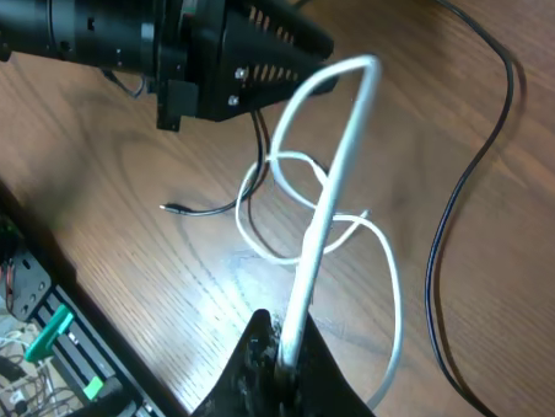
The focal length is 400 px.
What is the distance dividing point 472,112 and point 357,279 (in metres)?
0.18

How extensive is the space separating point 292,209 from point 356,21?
201mm

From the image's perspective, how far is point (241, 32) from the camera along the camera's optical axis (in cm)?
20.1

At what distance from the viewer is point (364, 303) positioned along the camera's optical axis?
374 mm

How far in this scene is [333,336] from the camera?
0.38m

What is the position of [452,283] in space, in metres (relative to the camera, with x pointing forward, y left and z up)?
(0.353, -0.154, -0.066)

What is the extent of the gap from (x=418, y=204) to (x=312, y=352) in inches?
12.59

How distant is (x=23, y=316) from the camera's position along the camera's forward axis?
0.46 meters

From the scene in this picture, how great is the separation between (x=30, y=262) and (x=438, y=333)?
17.83 inches

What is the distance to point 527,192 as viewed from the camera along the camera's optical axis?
34.2 centimetres

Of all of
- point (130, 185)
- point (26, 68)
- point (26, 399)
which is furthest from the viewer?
point (26, 399)

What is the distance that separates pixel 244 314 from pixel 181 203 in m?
0.14

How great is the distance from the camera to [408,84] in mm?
380

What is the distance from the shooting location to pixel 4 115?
539 millimetres

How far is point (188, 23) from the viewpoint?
19.4 centimetres

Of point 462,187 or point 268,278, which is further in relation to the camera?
point 268,278

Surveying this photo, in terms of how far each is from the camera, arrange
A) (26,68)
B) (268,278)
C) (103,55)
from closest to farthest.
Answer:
(103,55) → (268,278) → (26,68)

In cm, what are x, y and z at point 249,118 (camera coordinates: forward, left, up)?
(42.7, 3.0, 9.6)

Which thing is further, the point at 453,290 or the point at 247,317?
the point at 247,317

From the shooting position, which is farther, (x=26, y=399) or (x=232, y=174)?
(x=26, y=399)

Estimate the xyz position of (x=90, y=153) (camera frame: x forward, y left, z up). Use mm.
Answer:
(488, 233, 69)

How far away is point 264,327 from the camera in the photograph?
0.276 ft

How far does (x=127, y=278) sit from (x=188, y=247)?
0.286 feet
